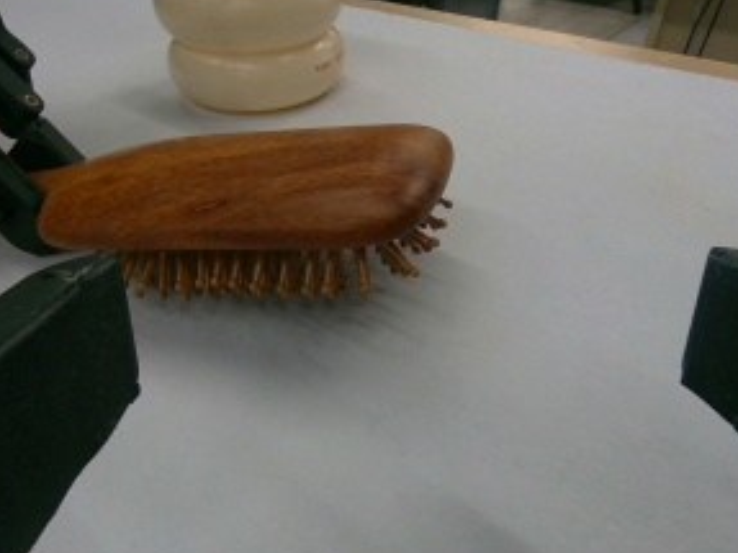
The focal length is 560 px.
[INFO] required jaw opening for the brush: 53 mm
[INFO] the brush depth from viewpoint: 159 mm
